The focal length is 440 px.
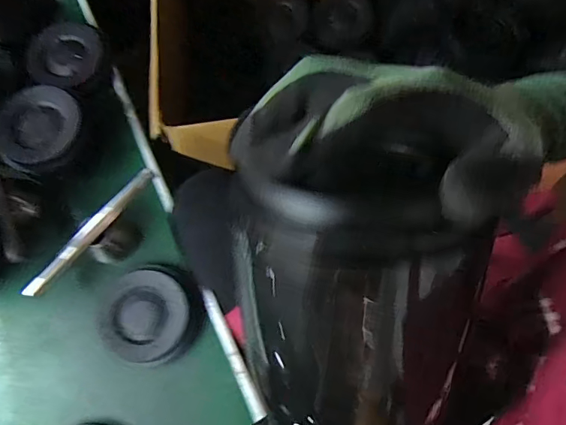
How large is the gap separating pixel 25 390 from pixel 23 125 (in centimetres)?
33.2

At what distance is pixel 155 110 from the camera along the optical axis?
2.090 feet

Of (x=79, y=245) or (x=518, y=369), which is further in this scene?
(x=79, y=245)

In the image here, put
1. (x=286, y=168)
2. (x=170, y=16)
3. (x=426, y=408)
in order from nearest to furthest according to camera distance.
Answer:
(x=286, y=168), (x=426, y=408), (x=170, y=16)

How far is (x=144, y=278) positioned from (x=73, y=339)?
118 mm

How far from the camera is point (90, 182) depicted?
2.022ft

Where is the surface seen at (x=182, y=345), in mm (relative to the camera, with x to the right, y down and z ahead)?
(-126, 166, 546)

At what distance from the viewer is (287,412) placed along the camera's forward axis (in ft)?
0.908

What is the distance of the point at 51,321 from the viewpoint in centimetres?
56.0

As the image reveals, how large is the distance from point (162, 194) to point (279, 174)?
17.50 inches

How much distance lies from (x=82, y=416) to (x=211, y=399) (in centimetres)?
15.3

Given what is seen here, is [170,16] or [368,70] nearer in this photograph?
[368,70]

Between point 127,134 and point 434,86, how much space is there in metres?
0.531

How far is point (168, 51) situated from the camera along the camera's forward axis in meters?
0.785

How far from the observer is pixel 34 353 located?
0.550 m

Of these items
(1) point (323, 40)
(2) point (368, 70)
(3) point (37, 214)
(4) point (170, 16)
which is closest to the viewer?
(2) point (368, 70)

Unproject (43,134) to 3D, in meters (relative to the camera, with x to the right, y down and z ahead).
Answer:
(-0.308, -0.100, 0.566)

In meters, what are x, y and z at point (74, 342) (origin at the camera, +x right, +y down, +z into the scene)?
(-0.261, 0.163, 0.551)

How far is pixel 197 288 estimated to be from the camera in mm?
563

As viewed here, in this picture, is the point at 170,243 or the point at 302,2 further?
the point at 302,2

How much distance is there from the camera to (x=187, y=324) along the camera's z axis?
553mm

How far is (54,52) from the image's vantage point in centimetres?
63.3

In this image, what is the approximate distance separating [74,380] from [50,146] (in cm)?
29.4
